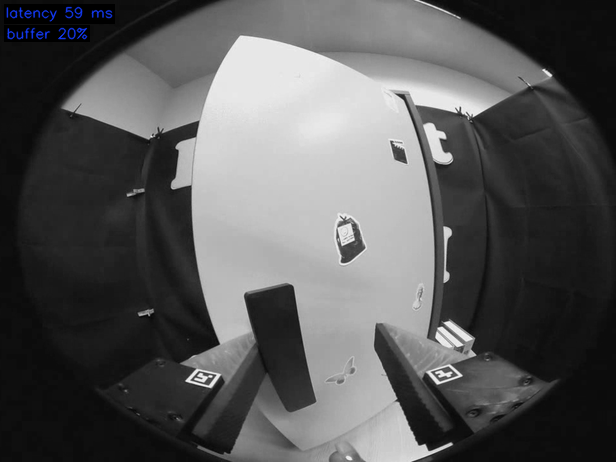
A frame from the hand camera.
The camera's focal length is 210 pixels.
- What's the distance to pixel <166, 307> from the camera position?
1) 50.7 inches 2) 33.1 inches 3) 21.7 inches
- 2) 33.1 inches
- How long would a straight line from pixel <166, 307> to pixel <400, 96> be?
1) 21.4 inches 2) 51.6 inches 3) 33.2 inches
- 2) 51.6 inches
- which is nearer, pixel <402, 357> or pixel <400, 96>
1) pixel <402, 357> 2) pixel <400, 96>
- 1) pixel <402, 357>
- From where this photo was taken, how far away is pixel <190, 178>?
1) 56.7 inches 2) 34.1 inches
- 2) 34.1 inches
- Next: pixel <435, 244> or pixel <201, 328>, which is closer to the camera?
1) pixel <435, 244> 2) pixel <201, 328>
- 1) pixel <435, 244>
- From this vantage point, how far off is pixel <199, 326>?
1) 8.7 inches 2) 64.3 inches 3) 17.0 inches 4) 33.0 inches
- 4) 33.0 inches
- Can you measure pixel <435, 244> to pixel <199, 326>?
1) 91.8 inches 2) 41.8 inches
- 2) 41.8 inches
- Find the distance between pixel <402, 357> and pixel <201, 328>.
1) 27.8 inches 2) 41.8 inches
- 2) 41.8 inches
